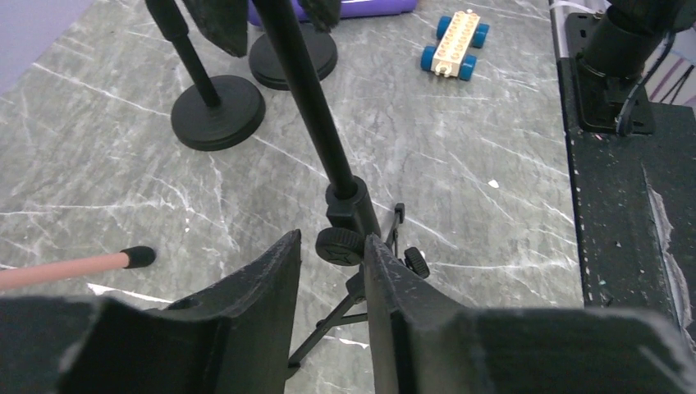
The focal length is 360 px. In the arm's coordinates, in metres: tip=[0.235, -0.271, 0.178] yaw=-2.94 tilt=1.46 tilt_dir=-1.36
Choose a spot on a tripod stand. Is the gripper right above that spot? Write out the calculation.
Tripod stand: pixel (351, 215)
Going straight down, the gripper lands at: (333, 242)
Offset right in the image ≈ 0.008 m
Offset up in the image ≈ 0.010 m
Image right, in the arm's axes = (cos(yaw), sin(yaw)) = (cos(-2.94), sin(-2.94)) = (-0.980, -0.200)
Image up, in the arm's axes = (-sin(yaw), cos(yaw)) = (0.200, -0.980)
Move = offset right * image right + offset up * image up = 0.008 * (-0.980, -0.200) + 0.010 * (0.200, -0.980) = (-0.006, -0.011) m
Goal = tip + move = (0.235, -0.271) + (-0.006, -0.011) = (0.229, -0.282) m
Distance to move = sqrt((-0.006)^2 + (-0.011)^2) = 0.013 m
Lined up (within 0.02 m)? 0.013 < 0.02, so yes
